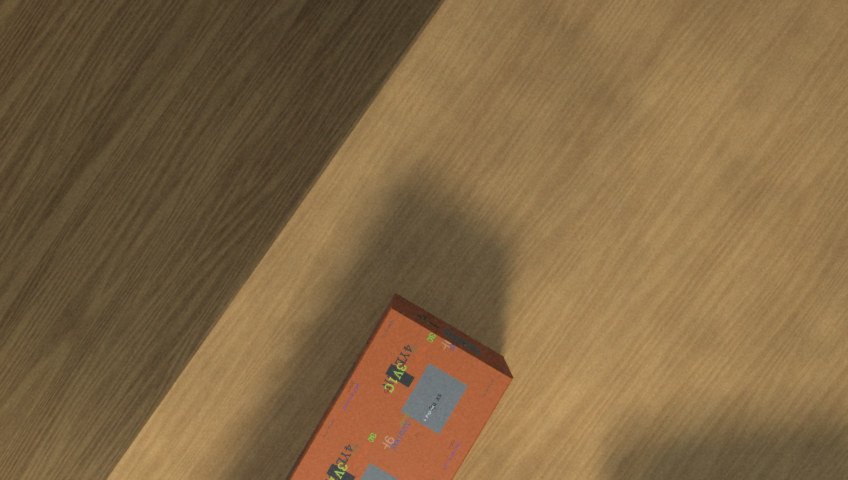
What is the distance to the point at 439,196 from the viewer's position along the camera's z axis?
0.554 meters

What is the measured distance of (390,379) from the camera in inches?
19.35

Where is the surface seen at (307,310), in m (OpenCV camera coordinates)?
(-0.063, 0.038, 0.557)

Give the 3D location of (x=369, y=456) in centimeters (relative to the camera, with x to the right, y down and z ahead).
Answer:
(-2.6, 10.4, 49.3)

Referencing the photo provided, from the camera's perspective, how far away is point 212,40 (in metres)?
1.404

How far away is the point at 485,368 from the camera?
0.491m

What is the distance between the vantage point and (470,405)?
1.614 ft

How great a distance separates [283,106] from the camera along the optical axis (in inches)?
55.43

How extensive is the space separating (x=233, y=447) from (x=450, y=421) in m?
0.138

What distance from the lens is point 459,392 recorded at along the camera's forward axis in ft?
1.613

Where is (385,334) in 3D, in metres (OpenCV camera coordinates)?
(-0.018, 0.045, 0.490)

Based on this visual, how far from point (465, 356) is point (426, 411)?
0.107 feet

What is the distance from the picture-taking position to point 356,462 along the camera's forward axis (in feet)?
1.619

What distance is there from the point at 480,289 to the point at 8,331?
1.063m

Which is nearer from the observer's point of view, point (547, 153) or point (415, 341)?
point (415, 341)

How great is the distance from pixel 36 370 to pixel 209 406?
3.174ft

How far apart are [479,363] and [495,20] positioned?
18.7 centimetres

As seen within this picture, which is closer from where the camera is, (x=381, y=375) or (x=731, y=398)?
(x=381, y=375)

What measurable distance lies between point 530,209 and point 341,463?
169 millimetres

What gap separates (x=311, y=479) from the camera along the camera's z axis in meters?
0.494

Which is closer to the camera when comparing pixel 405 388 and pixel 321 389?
pixel 405 388
